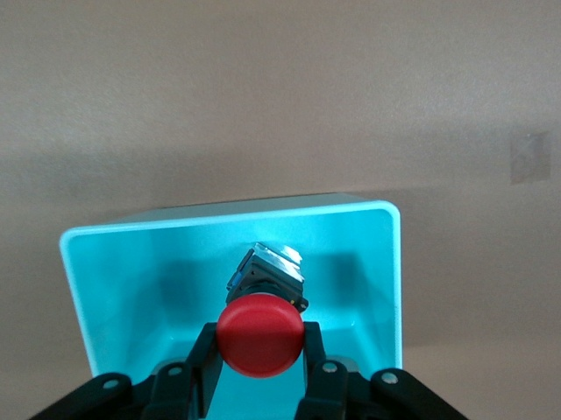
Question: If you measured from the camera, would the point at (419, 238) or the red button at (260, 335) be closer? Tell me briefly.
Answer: The red button at (260, 335) is in front.

